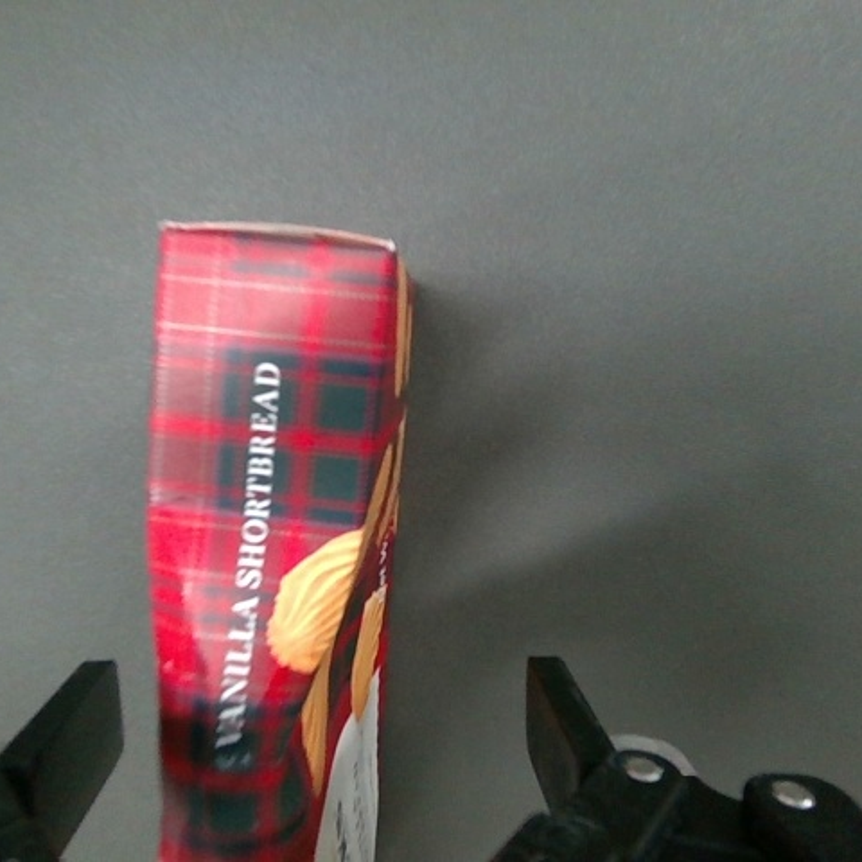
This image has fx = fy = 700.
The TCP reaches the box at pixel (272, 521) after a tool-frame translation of 0.4 cm left, 4.7 cm up and 4.2 cm back.
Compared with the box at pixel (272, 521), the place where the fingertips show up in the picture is lower.
